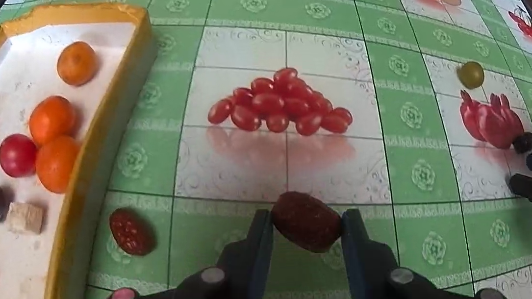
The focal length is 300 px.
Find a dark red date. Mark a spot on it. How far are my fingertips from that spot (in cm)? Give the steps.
Where the fingertips would meet: at (304, 218), depth: about 13.1 cm
Dark red date: at (307, 227), depth: about 11.3 cm
Ahead = object depth - fingertip depth = 11.3 - 13.1 = -1.8 cm
Right of the fingertips: about 0.1 cm
Down from the fingertips: about -0.1 cm
Total distance = sqrt(ahead^2 + right^2 + down^2) = sqrt((-1.8)^2 + 0.1^2 + (-0.1)^2) = 1.8 cm
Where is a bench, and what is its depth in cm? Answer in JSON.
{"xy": [260, 23], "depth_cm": 23.4}
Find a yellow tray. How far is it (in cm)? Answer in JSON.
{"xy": [80, 189], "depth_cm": 11.3}
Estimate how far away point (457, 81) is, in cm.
25.3
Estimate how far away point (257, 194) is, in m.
0.171
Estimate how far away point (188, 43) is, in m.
0.212
